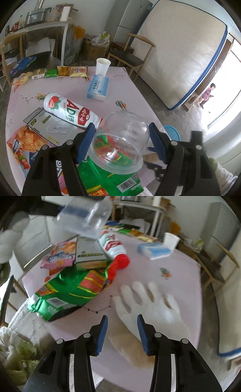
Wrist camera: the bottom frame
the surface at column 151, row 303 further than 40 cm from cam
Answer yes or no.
No.

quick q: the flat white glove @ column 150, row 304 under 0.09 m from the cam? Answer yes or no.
No.

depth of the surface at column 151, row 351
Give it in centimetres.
Approximately 6.3 cm.

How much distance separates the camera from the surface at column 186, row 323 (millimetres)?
Approximately 167 mm.

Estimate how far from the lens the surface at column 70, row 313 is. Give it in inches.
Approximately 6.2 in.

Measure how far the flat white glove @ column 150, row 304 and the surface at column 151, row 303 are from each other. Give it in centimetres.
Approximately 0.2 cm.

